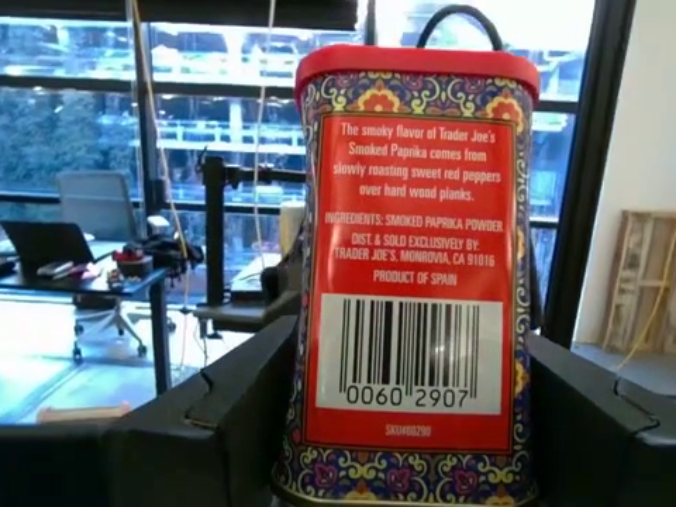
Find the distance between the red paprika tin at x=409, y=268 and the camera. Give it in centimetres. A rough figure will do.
8cm
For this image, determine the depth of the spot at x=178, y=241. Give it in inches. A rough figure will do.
95in
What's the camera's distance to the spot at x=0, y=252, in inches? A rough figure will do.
85in
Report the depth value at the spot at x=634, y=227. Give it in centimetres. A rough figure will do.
315cm
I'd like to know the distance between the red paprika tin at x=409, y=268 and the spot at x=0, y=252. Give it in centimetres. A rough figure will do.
262cm
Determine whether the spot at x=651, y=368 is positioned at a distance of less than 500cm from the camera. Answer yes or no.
yes
